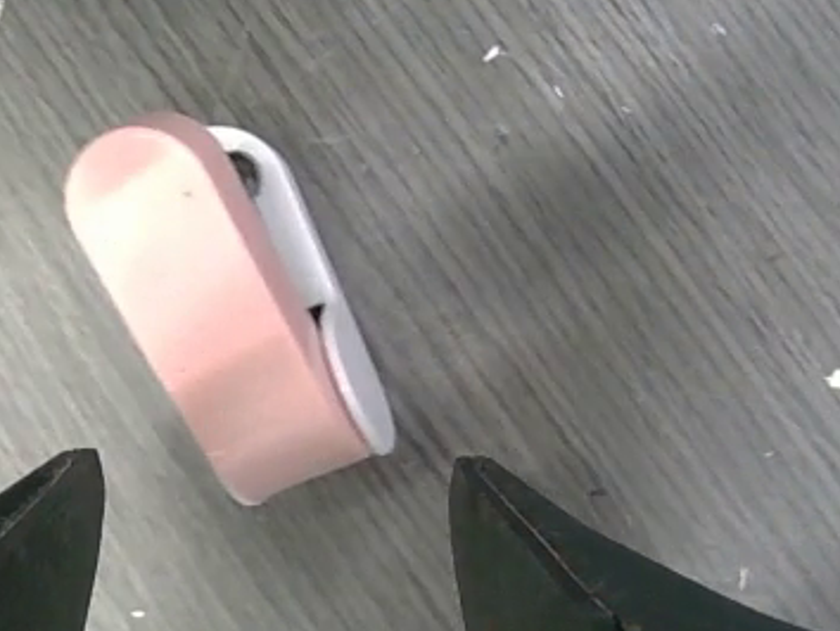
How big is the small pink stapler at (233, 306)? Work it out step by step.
Real size ≈ 6.0 cm
Edge pixels: (141, 121), (318, 475)
Size in pixels = √((318 − 141)² + (475 − 121)²) = 396 px
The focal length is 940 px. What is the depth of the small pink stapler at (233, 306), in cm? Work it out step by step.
Depth = focal length × real size / size in pixels = 940 × 6.0 / 396 = 14.2 cm
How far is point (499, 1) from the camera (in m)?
0.162
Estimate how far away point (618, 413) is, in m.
0.160
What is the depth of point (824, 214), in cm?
15.1
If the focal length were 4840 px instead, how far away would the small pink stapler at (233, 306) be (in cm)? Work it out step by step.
Depth = focal length × real size / size in pixels = 4840 × 6.0 / 396 = 73.3 cm
